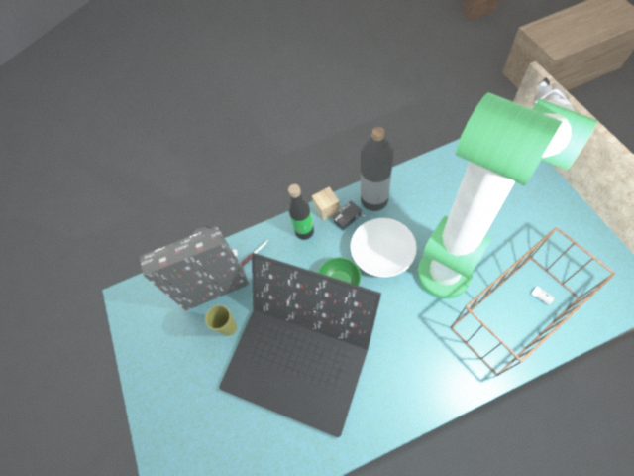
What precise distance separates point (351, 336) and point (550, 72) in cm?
191.3

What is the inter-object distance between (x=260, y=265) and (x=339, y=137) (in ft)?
4.918

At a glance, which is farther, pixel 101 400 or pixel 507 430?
pixel 101 400

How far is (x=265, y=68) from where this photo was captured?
2.701 meters

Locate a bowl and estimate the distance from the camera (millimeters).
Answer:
[383, 247], 1236 millimeters

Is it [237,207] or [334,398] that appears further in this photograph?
[237,207]

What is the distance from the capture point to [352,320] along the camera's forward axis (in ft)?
3.456

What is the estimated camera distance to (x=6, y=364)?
1.949m

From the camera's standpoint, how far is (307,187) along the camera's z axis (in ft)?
7.378

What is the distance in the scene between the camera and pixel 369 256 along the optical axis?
1.227 metres

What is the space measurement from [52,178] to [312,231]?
1.951 meters

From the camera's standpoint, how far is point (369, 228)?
124.5 centimetres

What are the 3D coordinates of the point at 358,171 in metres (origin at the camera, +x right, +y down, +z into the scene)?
(0.223, -0.362, 2.269)

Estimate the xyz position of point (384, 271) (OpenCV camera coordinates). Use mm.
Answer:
(193, 94, 1191)

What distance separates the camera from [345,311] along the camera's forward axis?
104.4 cm

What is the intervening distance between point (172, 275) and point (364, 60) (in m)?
2.136

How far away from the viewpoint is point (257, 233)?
4.268ft

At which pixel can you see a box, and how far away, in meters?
(347, 215), 1.267 meters

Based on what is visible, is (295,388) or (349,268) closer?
(295,388)

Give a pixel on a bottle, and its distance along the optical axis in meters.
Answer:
(375,171), 1.115 meters
